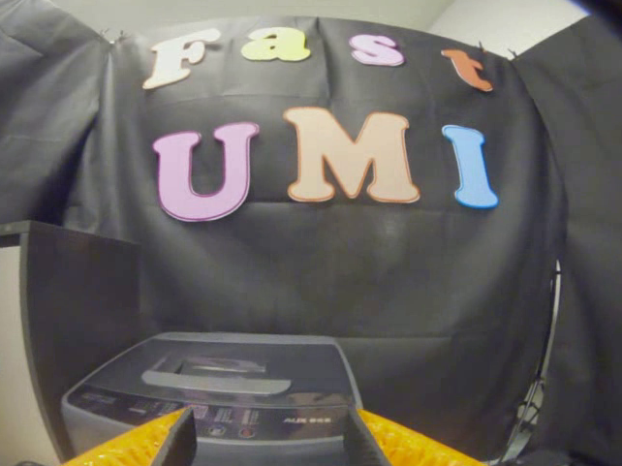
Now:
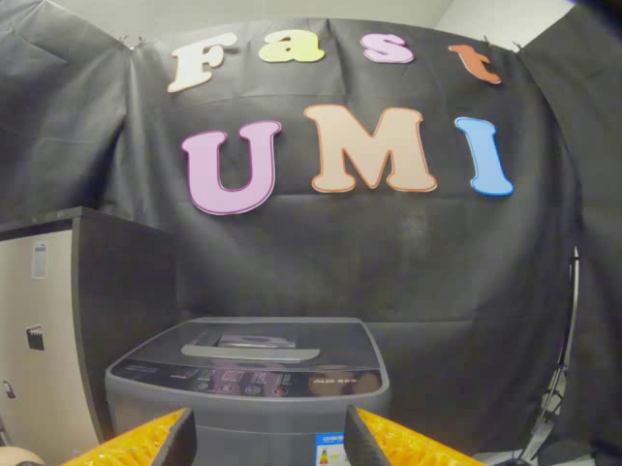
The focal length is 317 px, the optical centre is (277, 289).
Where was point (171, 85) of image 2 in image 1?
[147, 82]
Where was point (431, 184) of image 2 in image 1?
[414, 195]
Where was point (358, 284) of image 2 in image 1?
[333, 299]
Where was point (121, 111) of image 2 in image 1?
[93, 108]
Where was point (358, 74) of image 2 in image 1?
[345, 76]
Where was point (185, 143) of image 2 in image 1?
[157, 144]
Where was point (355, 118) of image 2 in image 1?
[337, 123]
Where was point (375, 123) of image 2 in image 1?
[358, 128]
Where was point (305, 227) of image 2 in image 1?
[279, 237]
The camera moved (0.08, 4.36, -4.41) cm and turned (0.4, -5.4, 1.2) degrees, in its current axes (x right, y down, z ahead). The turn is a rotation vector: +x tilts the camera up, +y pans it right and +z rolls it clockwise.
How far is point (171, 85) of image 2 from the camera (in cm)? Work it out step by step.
Match in image 1: (147, 82)
Lens distortion: too large to triangulate
Depth by eye: about 86.2 cm
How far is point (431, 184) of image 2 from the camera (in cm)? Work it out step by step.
Match in image 1: (414, 195)
Lens distortion: too large to triangulate
Depth by eye: about 74.5 cm
